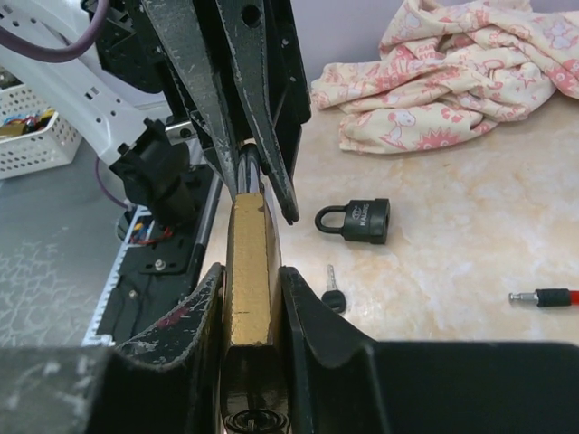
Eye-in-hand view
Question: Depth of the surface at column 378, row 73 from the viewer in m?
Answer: around 0.590 metres

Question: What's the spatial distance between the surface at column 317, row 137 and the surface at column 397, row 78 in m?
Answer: around 0.142 metres

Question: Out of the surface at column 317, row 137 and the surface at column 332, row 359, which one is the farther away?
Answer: the surface at column 317, row 137

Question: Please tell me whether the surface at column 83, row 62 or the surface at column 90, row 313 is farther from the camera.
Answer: the surface at column 90, row 313

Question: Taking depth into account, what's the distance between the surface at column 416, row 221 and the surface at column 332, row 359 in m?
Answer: around 0.436 metres

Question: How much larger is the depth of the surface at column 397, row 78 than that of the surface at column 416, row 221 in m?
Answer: around 0.090 metres

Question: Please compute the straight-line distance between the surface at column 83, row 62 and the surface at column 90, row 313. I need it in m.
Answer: around 0.306 metres

